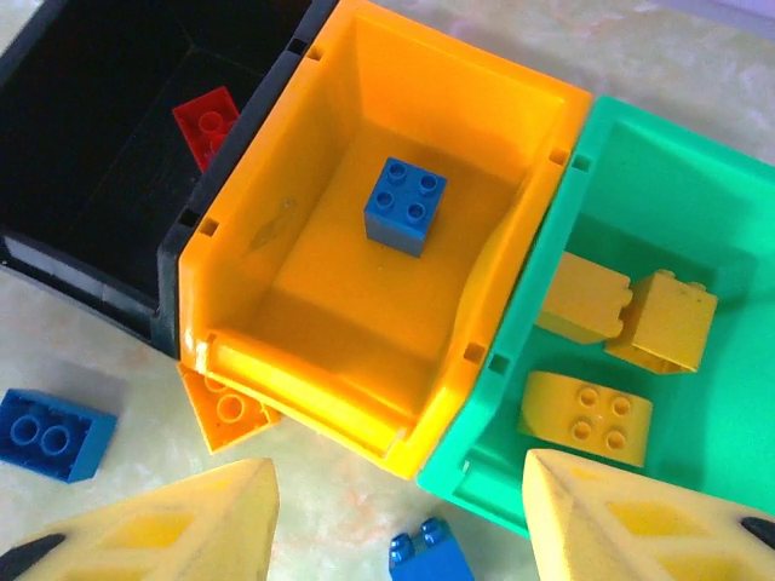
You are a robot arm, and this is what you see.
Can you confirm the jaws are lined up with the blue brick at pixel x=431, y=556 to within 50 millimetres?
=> nope
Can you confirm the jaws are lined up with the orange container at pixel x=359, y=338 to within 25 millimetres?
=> nope
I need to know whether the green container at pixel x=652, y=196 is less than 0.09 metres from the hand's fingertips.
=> nope
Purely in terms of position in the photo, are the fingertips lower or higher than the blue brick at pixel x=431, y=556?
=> The fingertips are higher in the photo.
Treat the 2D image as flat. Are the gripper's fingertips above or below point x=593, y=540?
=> In the 2D image, the gripper's fingertips are above point x=593, y=540.
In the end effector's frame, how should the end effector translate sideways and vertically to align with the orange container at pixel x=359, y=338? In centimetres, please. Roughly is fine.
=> To line the gripper up with the orange container at pixel x=359, y=338 in its own frame, it should move 2 centimetres to the left and 6 centimetres down.
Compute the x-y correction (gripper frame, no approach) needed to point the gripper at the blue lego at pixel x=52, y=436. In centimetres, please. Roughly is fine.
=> To center the blue lego at pixel x=52, y=436 on the tool axis, the gripper moves 17 centimetres to the left and 9 centimetres down.
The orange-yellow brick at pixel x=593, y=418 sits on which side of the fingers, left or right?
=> I'm going with right.
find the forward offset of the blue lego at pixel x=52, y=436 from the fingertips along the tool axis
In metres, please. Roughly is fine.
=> Approx. 0.11 metres.
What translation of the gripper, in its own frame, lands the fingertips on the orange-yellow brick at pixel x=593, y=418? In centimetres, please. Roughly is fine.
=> Shift 9 centimetres to the right, 7 centimetres down and 11 centimetres forward.
